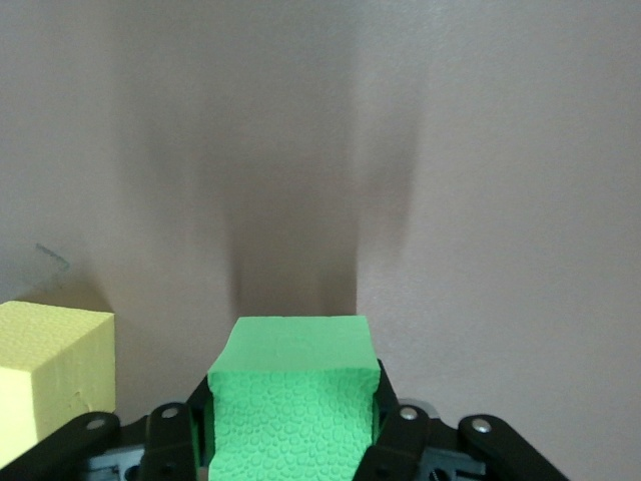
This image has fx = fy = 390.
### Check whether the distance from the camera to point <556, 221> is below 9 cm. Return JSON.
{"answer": false}

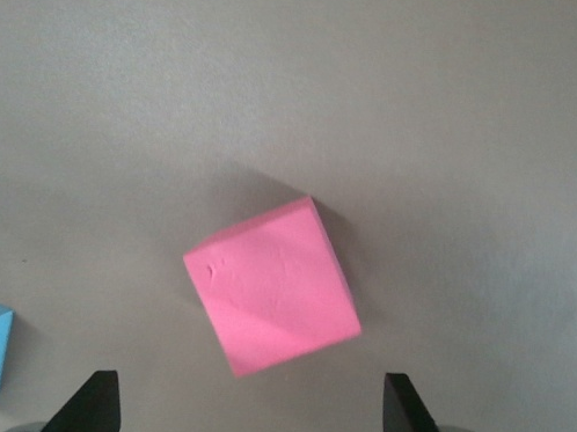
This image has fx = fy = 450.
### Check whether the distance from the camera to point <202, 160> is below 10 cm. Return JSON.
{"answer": false}

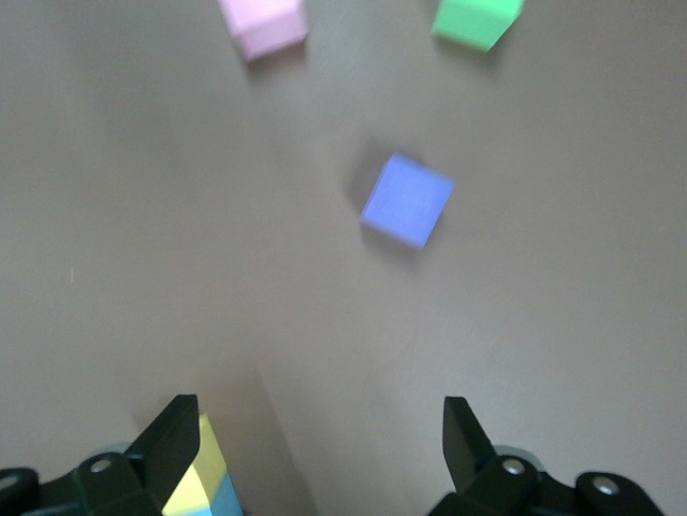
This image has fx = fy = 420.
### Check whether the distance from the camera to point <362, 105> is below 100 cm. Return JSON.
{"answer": true}

